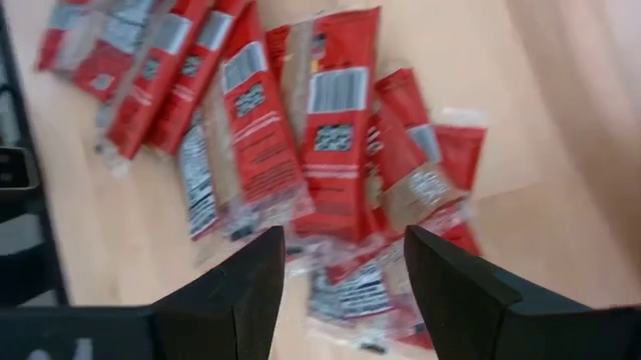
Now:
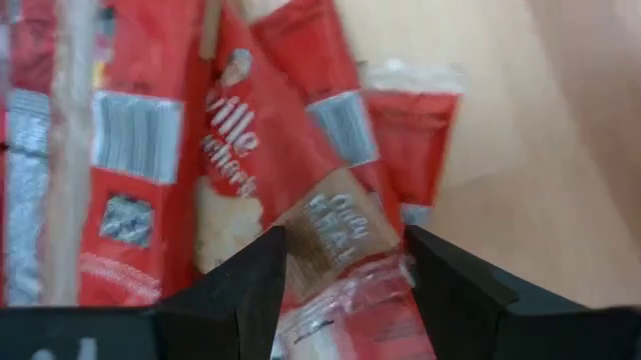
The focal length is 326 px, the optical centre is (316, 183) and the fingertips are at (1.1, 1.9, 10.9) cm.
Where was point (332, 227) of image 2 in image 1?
[426, 189]
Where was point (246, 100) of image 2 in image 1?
[376, 125]
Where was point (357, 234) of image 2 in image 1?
[440, 191]
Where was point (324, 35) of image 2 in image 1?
[412, 94]
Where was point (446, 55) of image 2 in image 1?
[478, 106]
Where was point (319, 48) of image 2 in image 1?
[410, 100]
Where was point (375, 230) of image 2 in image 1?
[450, 188]
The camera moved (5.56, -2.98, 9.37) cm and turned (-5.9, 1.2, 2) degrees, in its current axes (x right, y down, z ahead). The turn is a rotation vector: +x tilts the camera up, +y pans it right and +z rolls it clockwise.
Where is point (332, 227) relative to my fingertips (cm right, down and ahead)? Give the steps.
Same point in image 1: (426, 189)
Lens distortion: small
Without the rotation = (426, 189) rotated by (5.9, -1.2, -2) degrees = (418, 152)
Shift in x = 418 - 332 = 86 px
Pixels from centre = 418 - 316 = 102 px
Depth = (focal length · move right - pixels from centre · move ahead) / shift = (326 · 5.56 - 102 · 9.37) / 86 = (1812.56 - 955.74) / 86 = 856.82 / 86 = 10.0 cm
Right of the camera = (x - centre x) · depth / focal length = (332 - 316) · 10.0 / 326 = 0.5 cm
Down from the camera = (y - centre y) · depth / focal length = (227 - 183) · 10.0 / 326 = 1.3 cm
From the fingertips = (right, down, depth) - fingertips = (0.5, 1.3, 10.0) - (1.1, 1.9, 10.9) = (-0.6, -0.6, -0.9) cm
Would the fingertips close on that exact spot? yes
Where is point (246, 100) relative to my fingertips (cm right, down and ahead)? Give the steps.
Same point in image 1: (376, 125)
Lens distortion: small
Without the rotation = (376, 125) rotated by (5.9, -1.2, -2) degrees = (368, 88)
Shift in x = 368 - 246 = 122 px
Pixels from centre = 368 - 316 = 52 px
Depth = (focal length · move right - pixels from centre · move ahead) / shift = (326 · 5.56 - 52 · 9.37) / 122 = (1812.56 - 487.24) / 122 = 1325.32 / 122 = 10.9 cm
Right of the camera = (x - centre x) · depth / focal length = (246 - 316) · 10.9 / 326 = -2.3 cm
Down from the camera = (y - centre y) · depth / focal length = (100 - 183) · 10.9 / 326 = -2.8 cm
From the fingertips = (right, down, depth) - fingertips = (-2.3, -2.8, 10.9) - (1.1, 1.9, 10.9) = (-3.4, -4.7, 0.0) cm
Would the fingertips close on that exact spot? no
